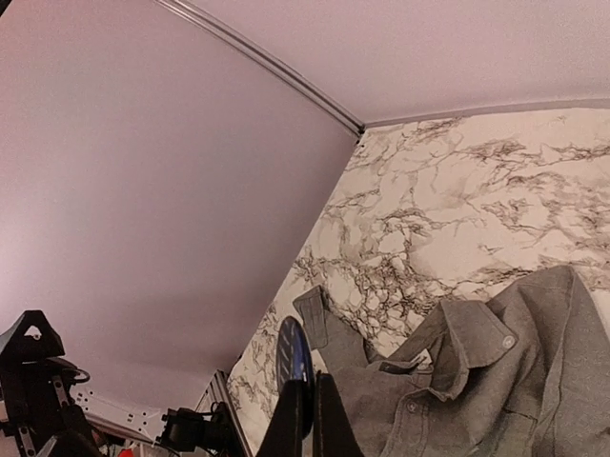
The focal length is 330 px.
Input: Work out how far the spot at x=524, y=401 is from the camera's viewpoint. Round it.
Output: Approx. 0.21m.
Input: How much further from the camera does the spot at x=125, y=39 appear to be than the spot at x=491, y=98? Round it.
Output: Approx. 0.15m.
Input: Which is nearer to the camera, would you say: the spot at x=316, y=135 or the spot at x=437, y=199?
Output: The spot at x=437, y=199.
